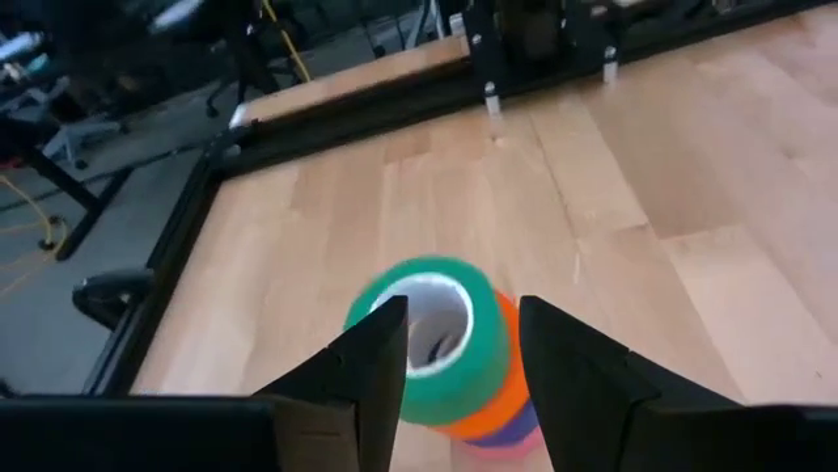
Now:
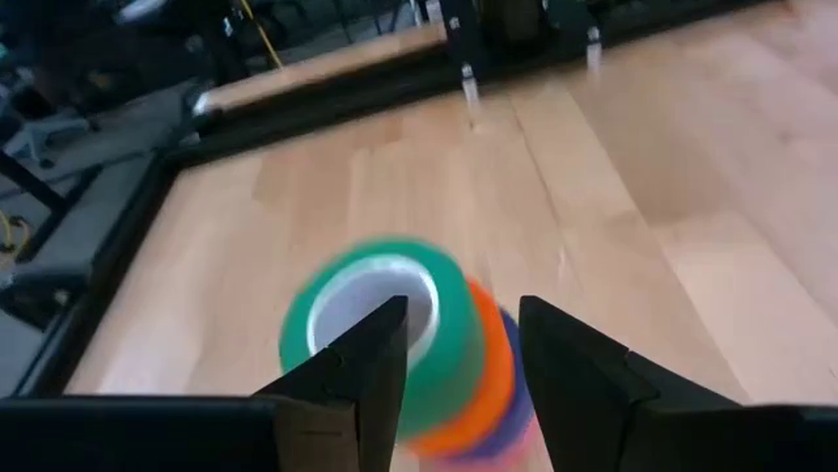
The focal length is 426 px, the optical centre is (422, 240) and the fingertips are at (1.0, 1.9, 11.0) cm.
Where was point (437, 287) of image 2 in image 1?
[473, 301]
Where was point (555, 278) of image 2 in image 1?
[570, 285]
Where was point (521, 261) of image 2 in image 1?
[539, 268]
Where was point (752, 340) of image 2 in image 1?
[749, 345]
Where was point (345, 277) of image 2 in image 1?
[395, 291]
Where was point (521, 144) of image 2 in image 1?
[540, 158]
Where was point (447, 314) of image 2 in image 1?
[481, 323]
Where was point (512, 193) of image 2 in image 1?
[531, 204]
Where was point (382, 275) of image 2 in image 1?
[423, 288]
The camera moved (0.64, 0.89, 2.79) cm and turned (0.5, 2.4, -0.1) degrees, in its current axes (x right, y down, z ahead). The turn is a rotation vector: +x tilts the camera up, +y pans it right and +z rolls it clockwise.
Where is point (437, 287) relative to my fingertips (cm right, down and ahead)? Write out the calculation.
Match in image 1: (473, 301)
Lens distortion: small, but the parallax is too slight for a reliable depth
Depth by eye ≈ 11.8 cm
Right of the camera = (x - centre x) · depth / focal length = (437 - 422) · 11.8 / 426 = 0.4 cm
Down from the camera = (y - centre y) · depth / focal length = (287 - 240) · 11.8 / 426 = 1.3 cm
Offset = (right, down, depth) - fingertips = (0.4, 1.3, 11.8) - (1.0, 1.9, 11.0) = (-0.6, -0.6, 0.8) cm
Between the fingers? maybe
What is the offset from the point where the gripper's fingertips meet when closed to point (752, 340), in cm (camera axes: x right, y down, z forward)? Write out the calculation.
Match in image 1: (749, 345)
Lens distortion: small
Corrected for the turn = (749, 345) rotated by (-0.5, -2.4, 0.1) degrees = (722, 346)
Disparity in x = 722 - 752 = -30 px
Pixels from centre = 722 - 422 = 300 px
Depth = (focal length · move right - pixels from centre · move ahead) / disparity = (426 · 0.64 - 300 · 2.79) / (-30) = (272.64 - 837) / (-30) = -564.36 / (-30) = 18.8 cm
Right of the camera ≈ 14.8 cm
Down from the camera ≈ 4.5 cm
Offset = (right, down, depth) - fingertips = (14.8, 4.5, 18.8) - (1.0, 1.9, 11.0) = (13.8, 2.6, 7.8) cm
Between the fingers? no
